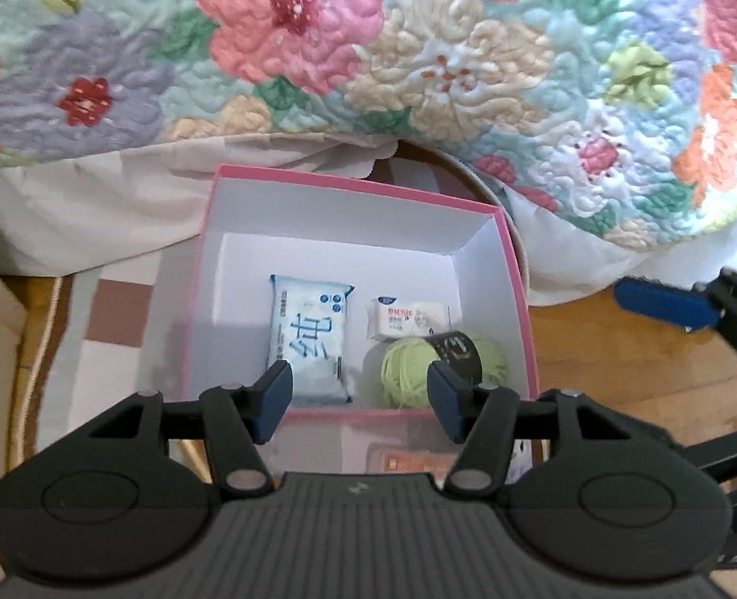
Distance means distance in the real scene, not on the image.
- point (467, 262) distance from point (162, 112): 35.8 cm
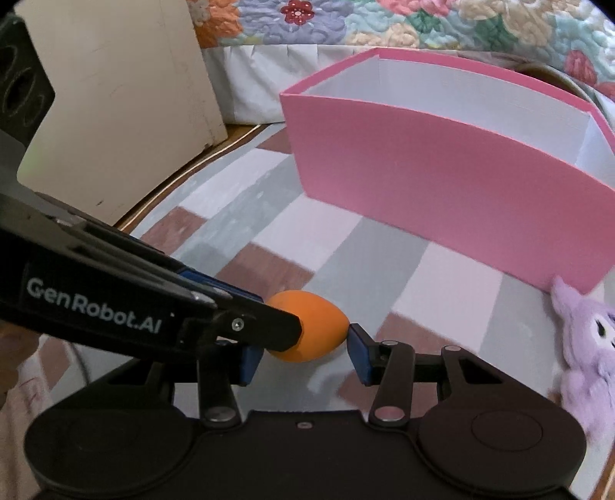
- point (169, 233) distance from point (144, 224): 5.4 cm
